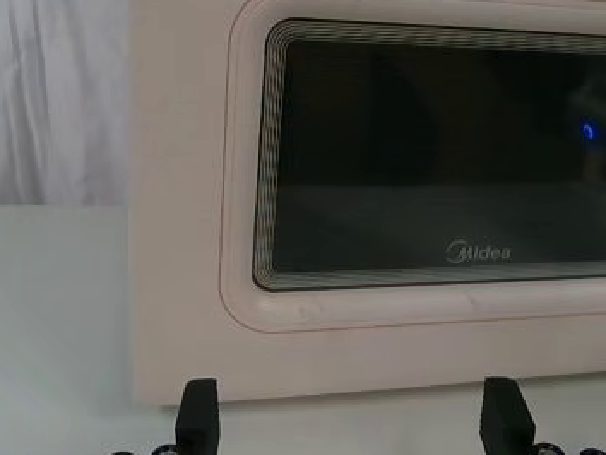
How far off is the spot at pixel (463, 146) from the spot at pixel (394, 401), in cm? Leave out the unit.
14.1
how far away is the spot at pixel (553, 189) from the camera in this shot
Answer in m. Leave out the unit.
0.334
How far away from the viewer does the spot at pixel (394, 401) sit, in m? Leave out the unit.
0.363
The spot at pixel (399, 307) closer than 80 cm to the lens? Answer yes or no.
Yes.
